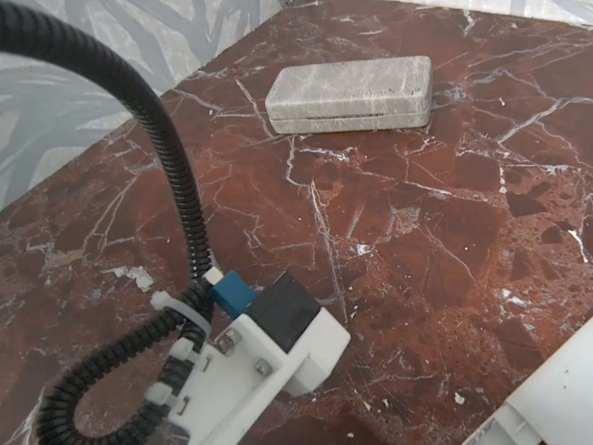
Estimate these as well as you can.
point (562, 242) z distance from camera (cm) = 24
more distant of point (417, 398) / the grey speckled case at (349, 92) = grey speckled case at (349, 92)
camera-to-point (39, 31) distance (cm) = 11
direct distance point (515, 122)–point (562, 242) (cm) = 13
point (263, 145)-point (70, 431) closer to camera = point (70, 431)
